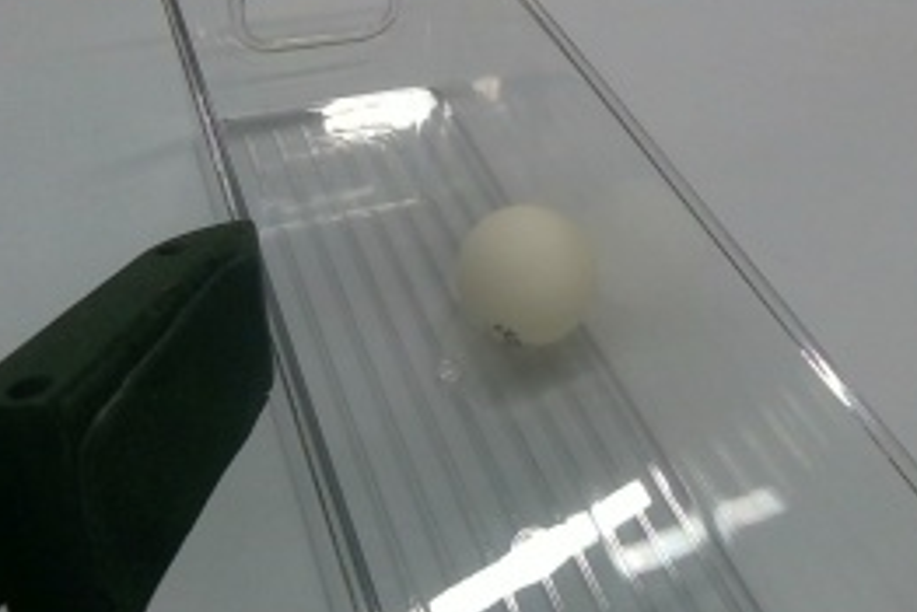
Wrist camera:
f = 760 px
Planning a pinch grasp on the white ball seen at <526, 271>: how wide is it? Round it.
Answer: Approx. 4 cm.
